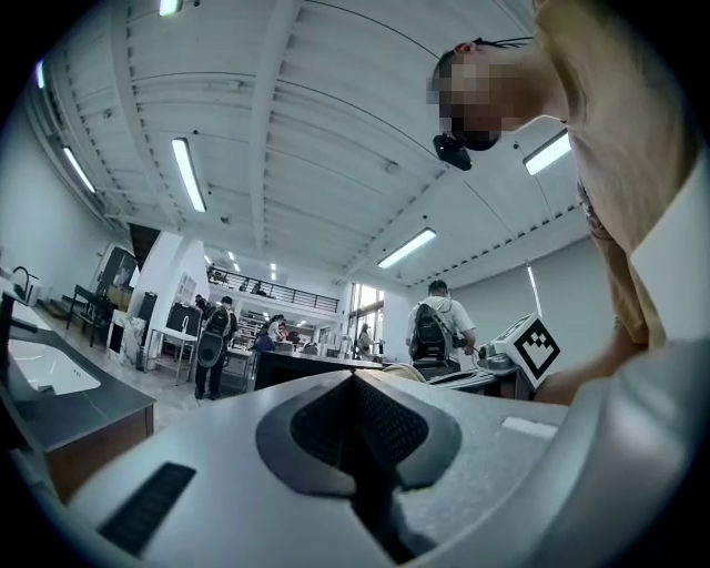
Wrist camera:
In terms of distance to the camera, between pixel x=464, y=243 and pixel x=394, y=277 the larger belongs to pixel x=394, y=277.
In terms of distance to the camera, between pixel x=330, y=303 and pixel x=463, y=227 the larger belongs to pixel x=330, y=303.
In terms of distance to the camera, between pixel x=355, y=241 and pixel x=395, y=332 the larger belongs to pixel x=395, y=332.
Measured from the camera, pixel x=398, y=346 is 428cm away.
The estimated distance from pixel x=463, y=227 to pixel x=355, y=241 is 180cm.
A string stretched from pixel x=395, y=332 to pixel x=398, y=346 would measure 41cm.
